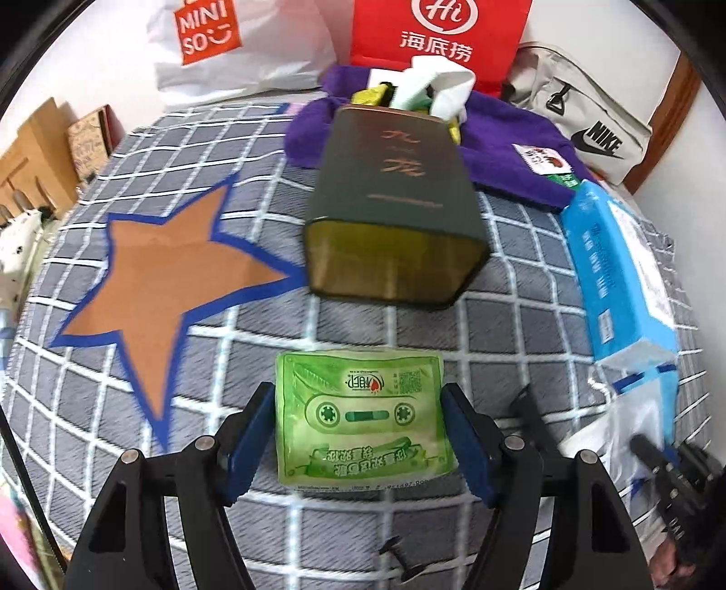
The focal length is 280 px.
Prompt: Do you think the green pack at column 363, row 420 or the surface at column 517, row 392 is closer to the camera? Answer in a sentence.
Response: Out of the green pack at column 363, row 420 and the surface at column 517, row 392, closest to the camera is the green pack at column 363, row 420.

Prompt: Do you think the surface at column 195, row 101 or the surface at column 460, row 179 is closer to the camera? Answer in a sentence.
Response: Out of the surface at column 195, row 101 and the surface at column 460, row 179, closest to the camera is the surface at column 460, row 179.

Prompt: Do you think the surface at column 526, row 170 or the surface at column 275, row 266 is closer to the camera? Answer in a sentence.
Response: Out of the surface at column 526, row 170 and the surface at column 275, row 266, closest to the camera is the surface at column 275, row 266.

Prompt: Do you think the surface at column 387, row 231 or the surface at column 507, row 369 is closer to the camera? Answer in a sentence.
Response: Out of the surface at column 387, row 231 and the surface at column 507, row 369, closest to the camera is the surface at column 387, row 231.

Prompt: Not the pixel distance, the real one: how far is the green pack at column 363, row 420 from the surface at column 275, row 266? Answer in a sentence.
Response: Taking depth into account, the green pack at column 363, row 420 and the surface at column 275, row 266 are 99 millimeters apart.

